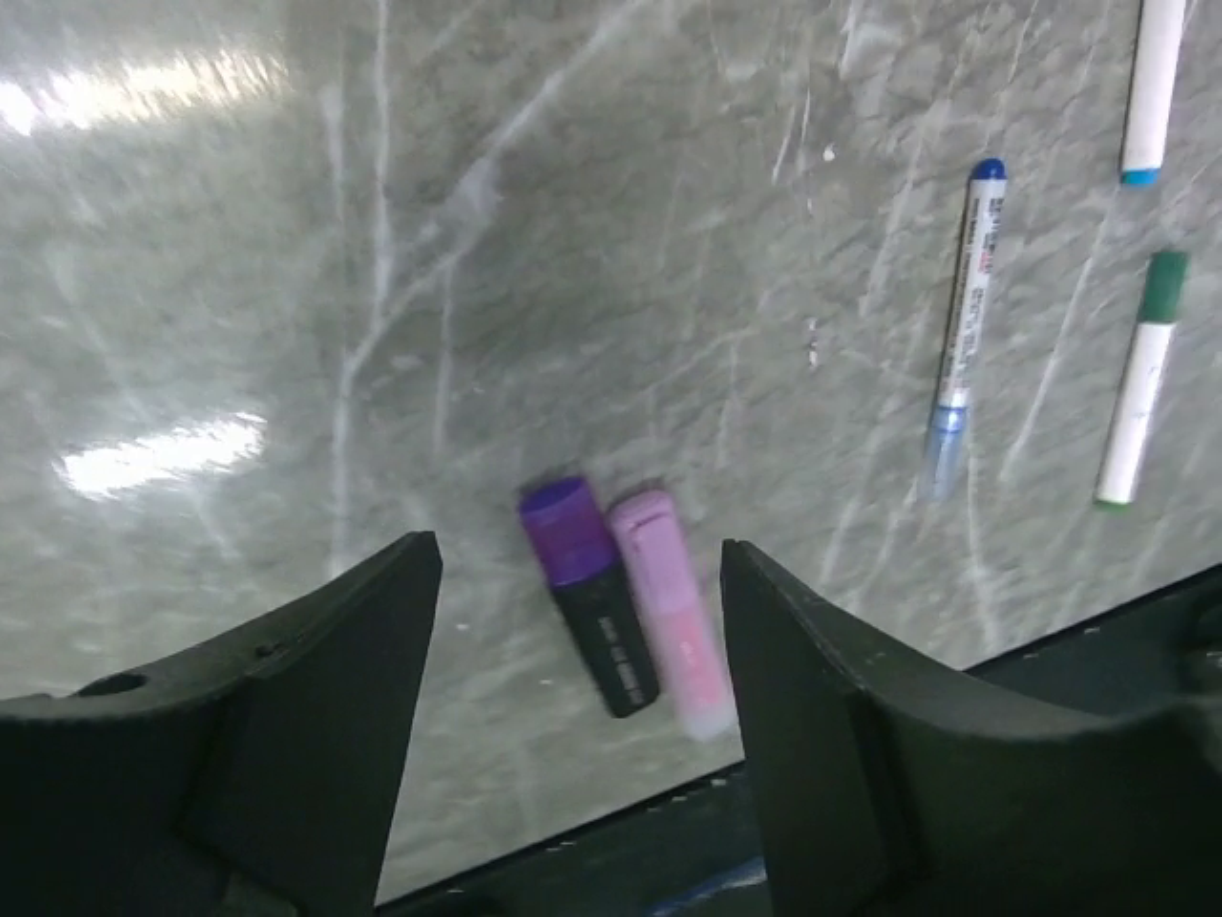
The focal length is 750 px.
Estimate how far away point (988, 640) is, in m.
0.377
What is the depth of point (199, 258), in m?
0.202
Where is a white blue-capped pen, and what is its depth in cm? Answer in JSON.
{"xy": [986, 190], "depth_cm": 26.9}
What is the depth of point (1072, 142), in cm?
28.6
